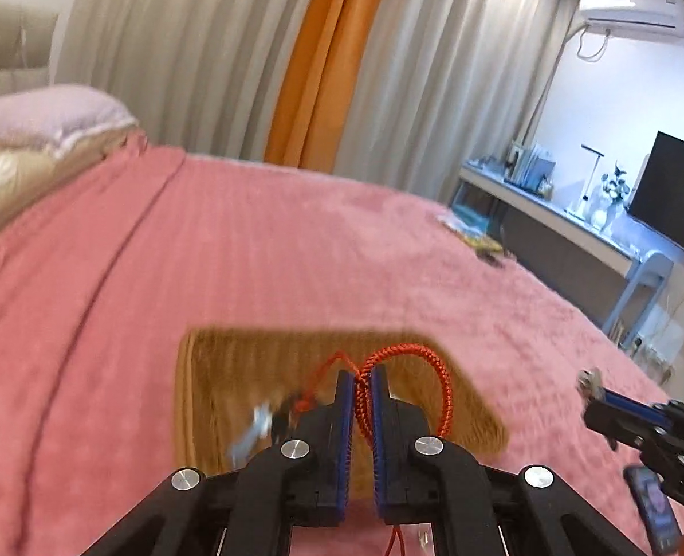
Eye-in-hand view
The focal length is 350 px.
farther one between pixel (285, 465) and pixel (507, 70) ... Pixel (507, 70)
pixel (246, 454) distance from viewpoint ... 256 millimetres
line length pixel (108, 86) to pixel (309, 463) ... 2169 millimetres
est. distance pixel (507, 70) to pixel (285, 465) ... 2644 millimetres
camera distance pixel (108, 86) minus pixel (102, 259) ... 971 millimetres
range pixel (246, 454) to pixel (102, 259) ... 386 millimetres
